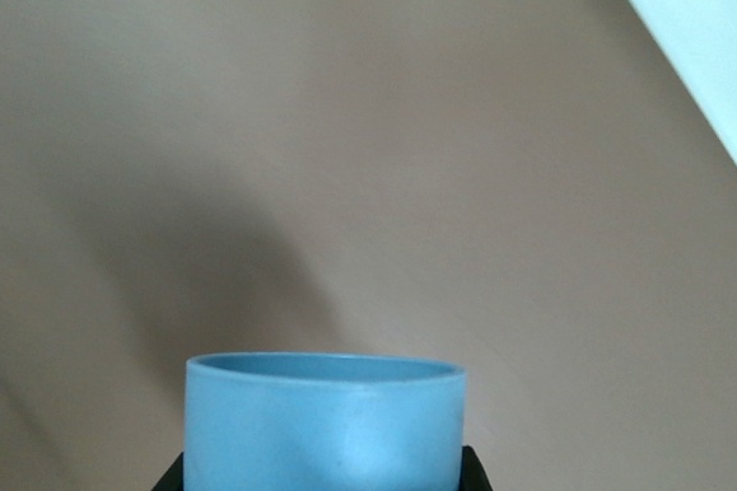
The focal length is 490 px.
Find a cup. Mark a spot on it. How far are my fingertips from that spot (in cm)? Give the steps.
Where the fingertips would meet: pixel (328, 464), depth ≈ 16.4 cm
Cup: pixel (322, 471), depth ≈ 10.3 cm
Forward = object depth - fingertip depth = 10.3 - 16.4 = -6.1 cm
Right of the fingertips ≈ 0.3 cm
Down from the fingertips ≈ -2.1 cm
Total distance = √(forward² + right² + down²) = √((-6.1)² + 0.3² + (-2.1)²) = 6.5 cm
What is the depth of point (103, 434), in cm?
29.2
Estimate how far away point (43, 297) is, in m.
0.290
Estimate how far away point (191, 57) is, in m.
0.301
